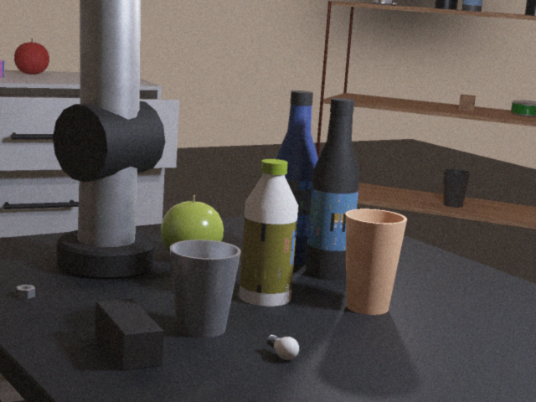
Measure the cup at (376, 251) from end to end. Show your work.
Physical span ≈ 12.6 cm
Opposite edges: (376, 209), (376, 314)
Span in pixels = 314 - 209 = 105 px
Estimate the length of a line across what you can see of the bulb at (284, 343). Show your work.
Physical span ≈ 2.1 cm
Opposite edges: (276, 352), (291, 337)
Span in pixels = √((291 - 276)² + (352 - 337)²) = 21 px
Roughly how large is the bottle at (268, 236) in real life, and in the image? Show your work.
Physical span ≈ 17.1 cm
Opposite edges: (264, 305), (274, 159)
Span in pixels = √((274 - 264)² + (305 - 159)²) = 146 px
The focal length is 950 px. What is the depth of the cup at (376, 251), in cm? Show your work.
Depth = focal length · physical span / span in pixels = 950 · 12.6 / 105 = 114.0 cm
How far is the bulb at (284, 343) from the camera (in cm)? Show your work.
Depth = focal length · physical span / span in pixels = 950 · 2.1 / 21 = 95.0 cm
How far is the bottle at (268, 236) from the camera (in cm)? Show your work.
Depth = focal length · physical span / span in pixels = 950 · 17.1 / 146 = 111.3 cm
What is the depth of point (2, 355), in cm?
93.3
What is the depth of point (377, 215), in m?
1.14
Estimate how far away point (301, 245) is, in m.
1.28
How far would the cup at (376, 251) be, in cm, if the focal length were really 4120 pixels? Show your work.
Depth = focal length · physical span / span in pixels = 4120 · 12.6 / 105 = 494.4 cm
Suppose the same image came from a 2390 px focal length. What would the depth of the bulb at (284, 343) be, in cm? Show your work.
Depth = focal length · physical span / span in pixels = 2390 · 2.1 / 21 = 239.0 cm
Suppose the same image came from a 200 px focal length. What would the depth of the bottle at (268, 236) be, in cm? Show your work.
Depth = focal length · physical span / span in pixels = 200 · 17.1 / 146 = 23.4 cm
